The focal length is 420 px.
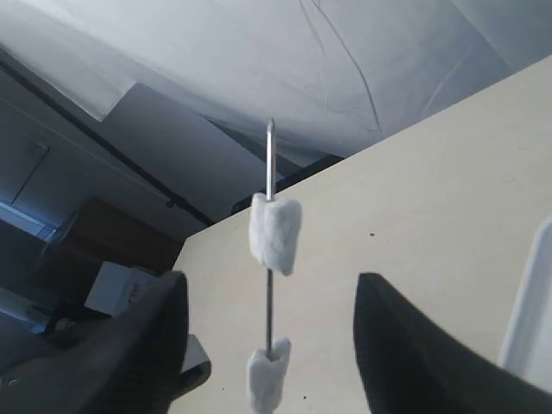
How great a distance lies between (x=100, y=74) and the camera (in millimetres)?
1096

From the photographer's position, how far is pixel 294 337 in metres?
0.562

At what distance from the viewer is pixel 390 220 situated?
551mm

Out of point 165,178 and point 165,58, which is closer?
point 165,58

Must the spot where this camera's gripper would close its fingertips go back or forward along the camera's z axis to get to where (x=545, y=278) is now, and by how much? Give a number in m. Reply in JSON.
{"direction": "forward", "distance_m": 0.230}

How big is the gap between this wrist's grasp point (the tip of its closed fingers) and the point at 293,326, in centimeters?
48.4

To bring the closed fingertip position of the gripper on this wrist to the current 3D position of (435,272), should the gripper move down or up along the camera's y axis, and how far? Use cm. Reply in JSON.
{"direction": "down", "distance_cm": 5.5}

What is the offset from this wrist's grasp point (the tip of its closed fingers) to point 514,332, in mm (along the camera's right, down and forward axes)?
(190, 81, 218)

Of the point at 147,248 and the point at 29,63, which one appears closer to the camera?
the point at 29,63

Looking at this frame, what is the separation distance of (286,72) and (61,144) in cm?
136.4

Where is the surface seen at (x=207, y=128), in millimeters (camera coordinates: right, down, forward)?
(-214, -193, 1353)

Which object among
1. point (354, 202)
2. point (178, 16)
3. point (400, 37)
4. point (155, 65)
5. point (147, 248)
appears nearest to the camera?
point (354, 202)

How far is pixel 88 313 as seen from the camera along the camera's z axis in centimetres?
186.6

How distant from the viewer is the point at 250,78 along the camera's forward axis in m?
0.864

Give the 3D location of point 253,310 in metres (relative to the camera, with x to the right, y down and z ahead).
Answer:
(-0.034, 0.195, 0.683)

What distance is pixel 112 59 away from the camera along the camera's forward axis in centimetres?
98.3

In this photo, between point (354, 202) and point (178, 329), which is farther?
point (354, 202)

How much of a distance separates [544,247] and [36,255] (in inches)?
108.39

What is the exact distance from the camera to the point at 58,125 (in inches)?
67.20

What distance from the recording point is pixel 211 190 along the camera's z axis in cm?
167.1

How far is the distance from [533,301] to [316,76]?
0.569m

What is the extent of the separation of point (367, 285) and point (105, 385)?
66 mm

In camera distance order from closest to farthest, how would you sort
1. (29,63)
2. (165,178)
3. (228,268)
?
(228,268) → (29,63) → (165,178)

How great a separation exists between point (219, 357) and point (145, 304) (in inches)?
25.08

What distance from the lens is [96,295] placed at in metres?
1.746

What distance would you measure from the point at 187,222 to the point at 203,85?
50.43 inches

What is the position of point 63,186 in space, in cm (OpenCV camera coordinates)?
(-106.2, -1.4, 215.4)
